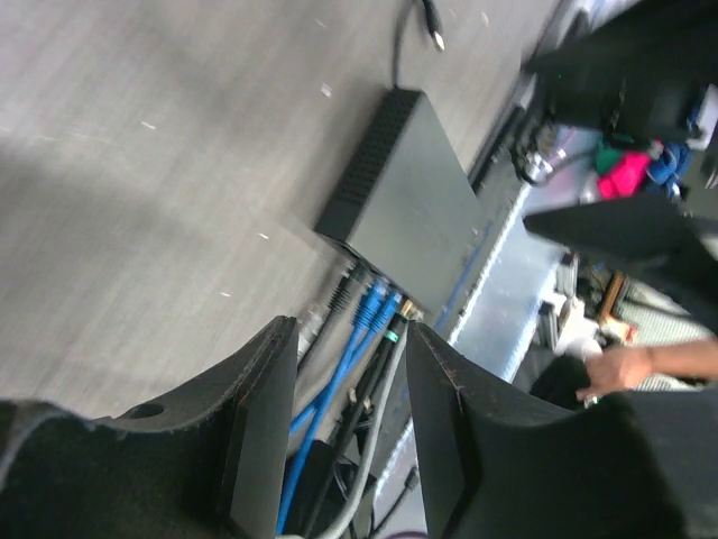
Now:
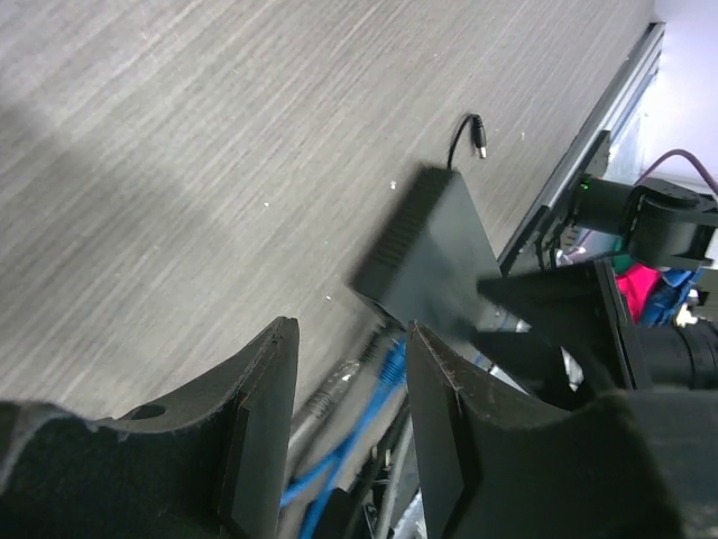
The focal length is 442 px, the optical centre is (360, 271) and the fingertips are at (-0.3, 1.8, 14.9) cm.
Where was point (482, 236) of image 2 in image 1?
[453, 159]
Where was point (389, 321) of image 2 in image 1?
[358, 263]
